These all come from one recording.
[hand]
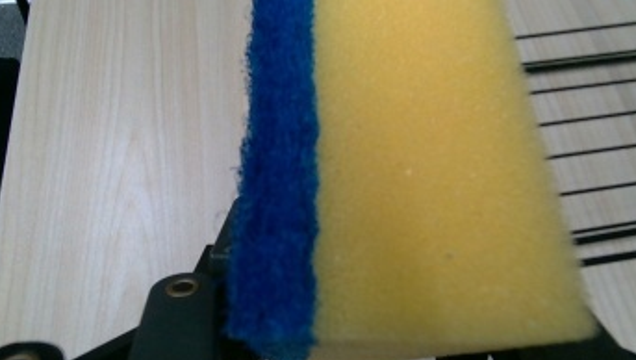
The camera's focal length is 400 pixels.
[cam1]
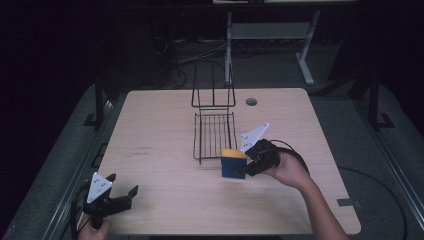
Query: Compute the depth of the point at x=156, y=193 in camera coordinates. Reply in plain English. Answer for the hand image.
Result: I'd say 20.9 cm.
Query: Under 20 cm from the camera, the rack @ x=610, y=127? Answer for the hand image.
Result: Nope.
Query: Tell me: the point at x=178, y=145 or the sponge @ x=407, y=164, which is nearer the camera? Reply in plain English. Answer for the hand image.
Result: The sponge @ x=407, y=164 is closest.
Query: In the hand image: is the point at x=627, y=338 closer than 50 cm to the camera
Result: Yep.
